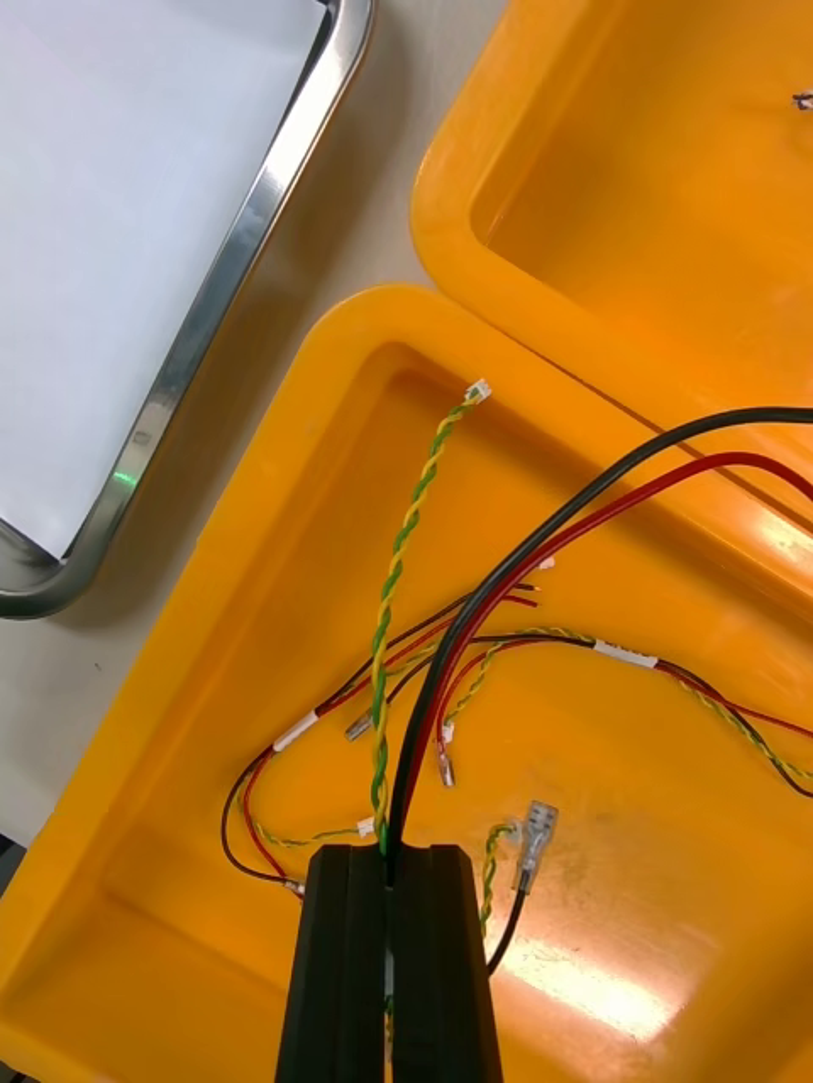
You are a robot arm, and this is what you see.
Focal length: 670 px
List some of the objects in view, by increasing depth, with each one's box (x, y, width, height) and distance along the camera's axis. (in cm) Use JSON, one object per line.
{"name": "yellow plastic tray", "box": [413, 0, 400, 426], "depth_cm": 22.1}
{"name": "white paper sheet", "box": [0, 0, 324, 555], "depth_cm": 22.7}
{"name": "metal tray", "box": [0, 0, 378, 618], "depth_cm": 24.3}
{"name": "yellow plastic tray", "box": [0, 288, 813, 795], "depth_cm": 28.1}

